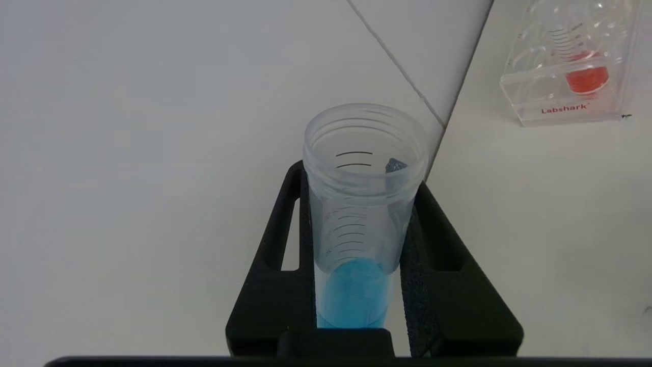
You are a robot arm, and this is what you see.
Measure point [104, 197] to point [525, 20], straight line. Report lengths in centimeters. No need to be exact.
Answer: Point [104, 197] and point [525, 20] are 41 cm apart.
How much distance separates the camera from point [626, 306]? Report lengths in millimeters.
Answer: The camera is separated from point [626, 306] by 236 mm.
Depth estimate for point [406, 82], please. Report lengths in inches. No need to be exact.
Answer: The z-distance from the camera to point [406, 82] is 16 in.
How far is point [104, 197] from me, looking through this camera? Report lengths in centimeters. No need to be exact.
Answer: From the lens, point [104, 197] is about 22 cm away.
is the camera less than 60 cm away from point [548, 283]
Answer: yes
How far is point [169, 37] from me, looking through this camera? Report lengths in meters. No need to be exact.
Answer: Relative to the camera, point [169, 37] sits at a depth of 0.23 m.
